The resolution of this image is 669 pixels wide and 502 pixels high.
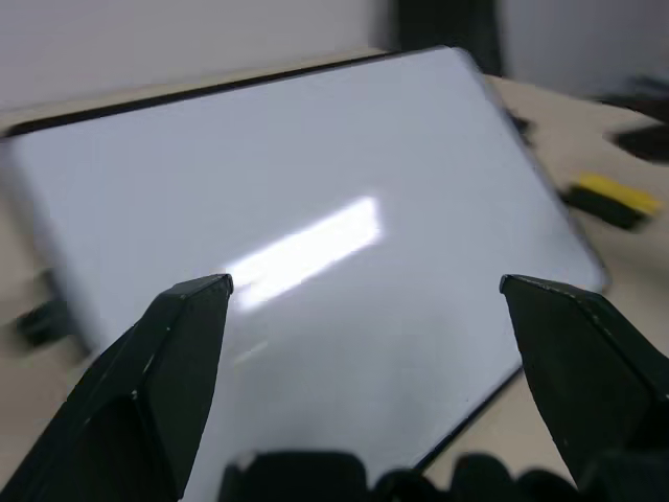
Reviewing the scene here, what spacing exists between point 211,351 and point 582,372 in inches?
2.84

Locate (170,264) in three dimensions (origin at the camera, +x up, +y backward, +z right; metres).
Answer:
(-0.005, -0.168, -0.067)

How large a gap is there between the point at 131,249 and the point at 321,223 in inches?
3.43

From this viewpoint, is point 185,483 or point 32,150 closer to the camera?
point 185,483

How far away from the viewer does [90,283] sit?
0.153 metres

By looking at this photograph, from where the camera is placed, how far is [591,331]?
7.1 cm

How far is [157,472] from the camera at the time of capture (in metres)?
0.066

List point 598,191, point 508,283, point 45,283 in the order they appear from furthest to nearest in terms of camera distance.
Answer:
point 598,191, point 45,283, point 508,283

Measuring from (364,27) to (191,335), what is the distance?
904mm

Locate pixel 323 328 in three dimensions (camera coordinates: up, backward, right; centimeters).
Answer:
(-3.4, -18.4, -0.5)

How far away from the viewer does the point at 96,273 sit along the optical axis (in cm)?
15.5

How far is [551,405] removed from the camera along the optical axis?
0.082 meters

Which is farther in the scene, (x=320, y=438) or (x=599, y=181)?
(x=599, y=181)

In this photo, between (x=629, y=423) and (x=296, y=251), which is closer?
(x=629, y=423)

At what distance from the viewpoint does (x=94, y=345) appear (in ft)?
0.480

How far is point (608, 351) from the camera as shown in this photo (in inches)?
2.64

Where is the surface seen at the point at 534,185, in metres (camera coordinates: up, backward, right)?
(0.049, -0.298, 0.146)

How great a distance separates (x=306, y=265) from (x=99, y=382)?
0.447ft

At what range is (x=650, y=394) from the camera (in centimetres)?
6.1

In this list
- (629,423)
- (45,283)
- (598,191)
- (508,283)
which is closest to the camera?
(629,423)

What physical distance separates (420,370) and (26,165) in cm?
18.8

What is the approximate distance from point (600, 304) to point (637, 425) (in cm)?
2.2

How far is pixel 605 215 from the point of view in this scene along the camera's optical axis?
1.253 feet
